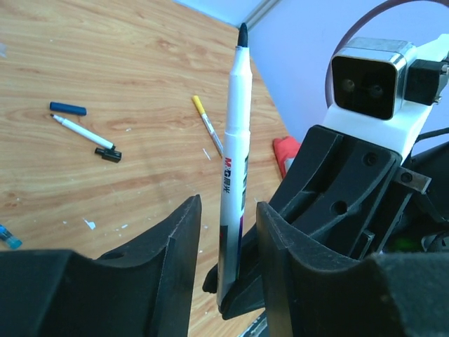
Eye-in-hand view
Input: If the camera focused exactly on the blue pen at pixel 12,242, would the white pen at pixel 236,149 be blurred because it lies behind the focus or in front of the focus? Format: JSON
Output: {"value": "in front of the focus"}
Input: Stretching a string straight from the camera to each, which of the white pen at pixel 236,149 or the blue pen at pixel 12,242 needs more string? Format: JSON
Output: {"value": "the blue pen"}
Input: Were this image turned on its side clockwise, would the white pen at pixel 236,149 be shown below or above the blue pen at pixel 12,242? Format: JSON
Output: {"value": "below"}
Input: To push the blue pen at pixel 12,242 off the farther of the photo's left and right edges, which side of it do I poke, left or right? Format: JSON
Output: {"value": "left"}
